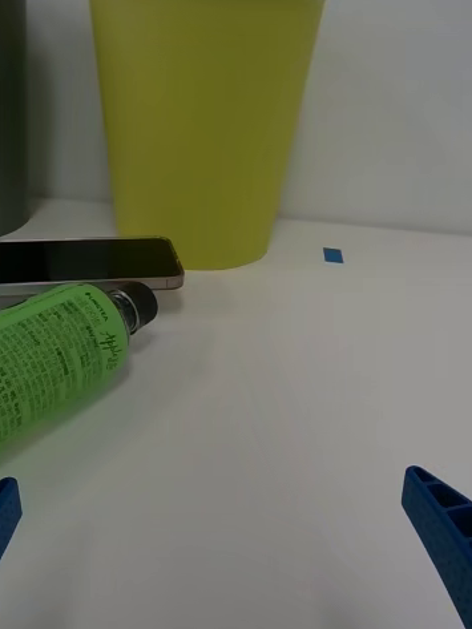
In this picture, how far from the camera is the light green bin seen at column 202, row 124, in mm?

around 418 millimetres

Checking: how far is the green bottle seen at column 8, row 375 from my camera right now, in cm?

around 24.4 centimetres

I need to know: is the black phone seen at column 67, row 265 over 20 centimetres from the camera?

yes

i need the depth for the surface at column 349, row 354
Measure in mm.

around 385 millimetres

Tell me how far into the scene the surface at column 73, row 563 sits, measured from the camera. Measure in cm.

around 21.5 centimetres

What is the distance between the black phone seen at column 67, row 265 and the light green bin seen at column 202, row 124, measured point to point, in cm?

around 15.5 centimetres

